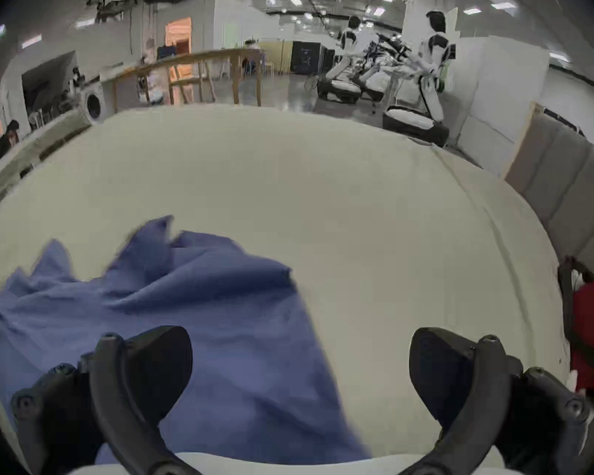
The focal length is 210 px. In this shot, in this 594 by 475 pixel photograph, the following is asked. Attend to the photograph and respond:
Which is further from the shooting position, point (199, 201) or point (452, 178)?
point (452, 178)

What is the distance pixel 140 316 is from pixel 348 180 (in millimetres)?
346

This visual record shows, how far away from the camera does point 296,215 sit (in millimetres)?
265

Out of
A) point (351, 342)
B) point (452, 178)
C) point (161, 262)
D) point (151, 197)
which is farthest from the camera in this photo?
point (452, 178)

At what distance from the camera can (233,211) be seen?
0.259 metres

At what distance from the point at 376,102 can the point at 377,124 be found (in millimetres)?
1759

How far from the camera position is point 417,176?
0.391 metres

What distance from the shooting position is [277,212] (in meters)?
0.265

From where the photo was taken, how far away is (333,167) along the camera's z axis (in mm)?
369

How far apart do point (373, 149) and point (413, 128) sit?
5.450 feet

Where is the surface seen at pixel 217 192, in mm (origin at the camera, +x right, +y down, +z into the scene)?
(-116, -65, 285)

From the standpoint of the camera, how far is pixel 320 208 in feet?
0.916

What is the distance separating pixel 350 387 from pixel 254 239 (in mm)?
175

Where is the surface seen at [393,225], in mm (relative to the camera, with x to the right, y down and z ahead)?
(133, -16, 269)

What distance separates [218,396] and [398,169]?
473 millimetres

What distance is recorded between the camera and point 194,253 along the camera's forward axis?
0.680 feet

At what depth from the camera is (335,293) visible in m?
0.193

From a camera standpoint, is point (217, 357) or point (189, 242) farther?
point (189, 242)

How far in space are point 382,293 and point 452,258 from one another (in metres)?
0.136

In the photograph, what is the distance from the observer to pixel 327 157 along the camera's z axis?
39.6cm

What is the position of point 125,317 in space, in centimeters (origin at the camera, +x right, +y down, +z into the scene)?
(-16.4, 7.7, 14.7)

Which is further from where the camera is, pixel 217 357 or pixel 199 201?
pixel 199 201

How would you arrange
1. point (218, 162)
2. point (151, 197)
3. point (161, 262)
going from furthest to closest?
1. point (218, 162)
2. point (151, 197)
3. point (161, 262)
